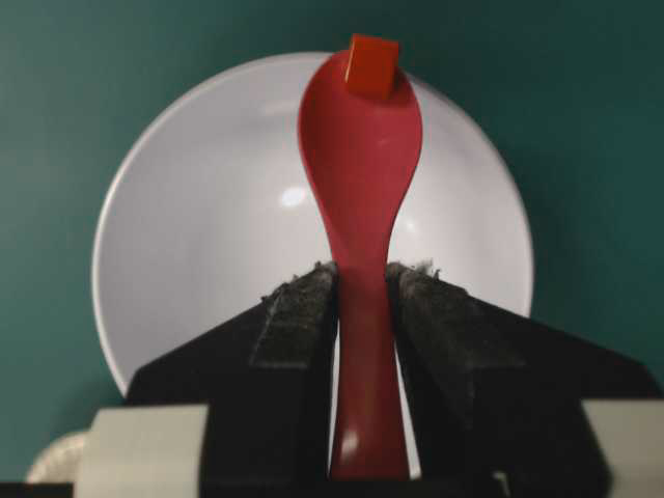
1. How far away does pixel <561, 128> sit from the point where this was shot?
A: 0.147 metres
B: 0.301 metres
B: 0.301 metres
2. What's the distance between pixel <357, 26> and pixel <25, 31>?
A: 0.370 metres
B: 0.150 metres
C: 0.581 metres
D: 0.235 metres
B: 0.150 metres
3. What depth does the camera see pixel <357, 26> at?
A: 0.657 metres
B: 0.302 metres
B: 0.302 metres
